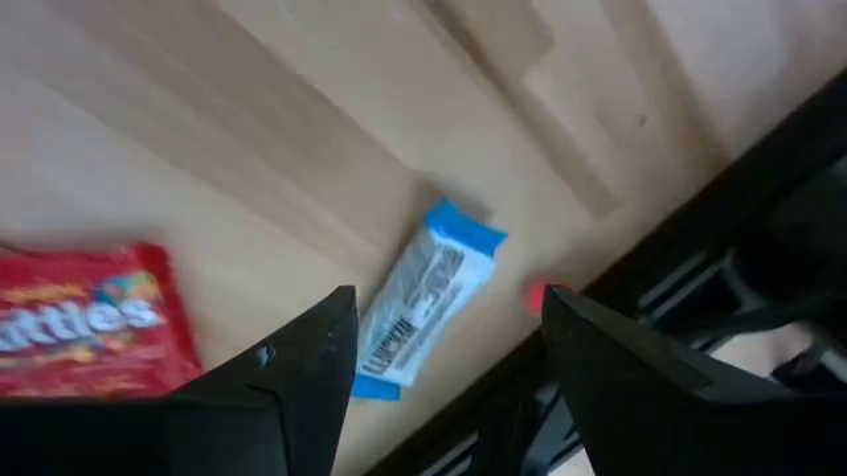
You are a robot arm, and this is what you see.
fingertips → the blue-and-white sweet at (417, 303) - 0.051 m
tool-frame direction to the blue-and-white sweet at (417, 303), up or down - down
